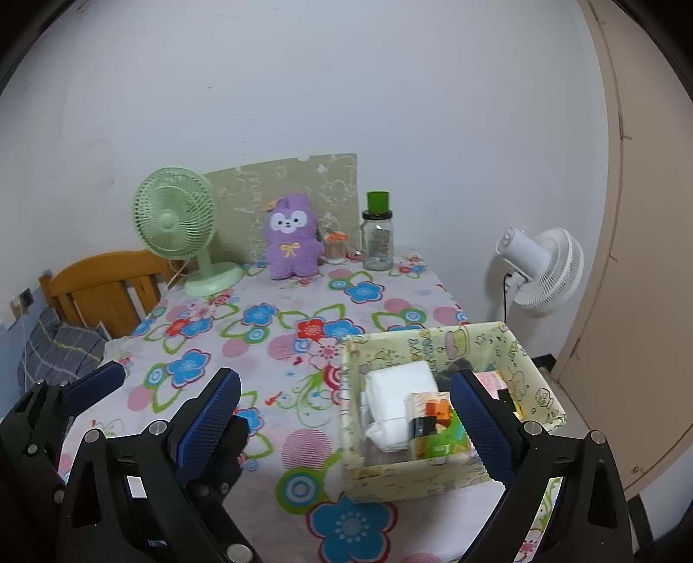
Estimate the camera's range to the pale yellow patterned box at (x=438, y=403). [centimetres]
It's 22.1 cm away.

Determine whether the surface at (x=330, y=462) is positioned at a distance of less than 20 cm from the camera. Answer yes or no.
no

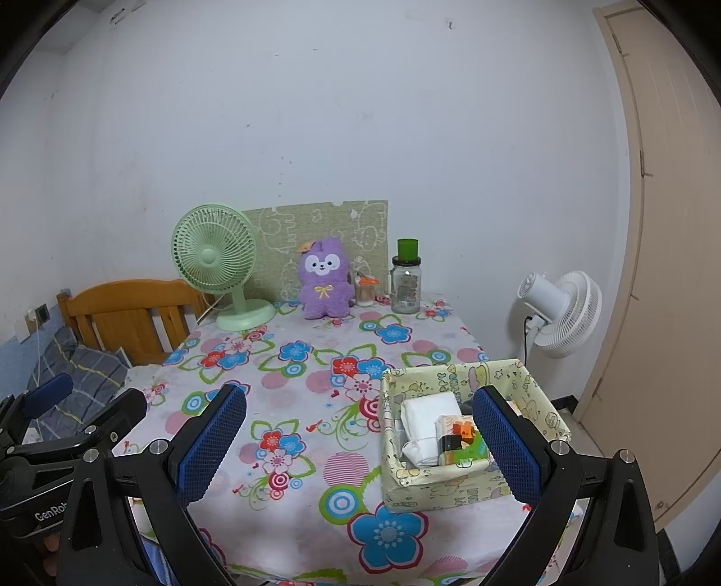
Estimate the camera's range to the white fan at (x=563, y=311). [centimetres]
It's 66.2 cm away.

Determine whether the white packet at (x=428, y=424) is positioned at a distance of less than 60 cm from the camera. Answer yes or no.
yes

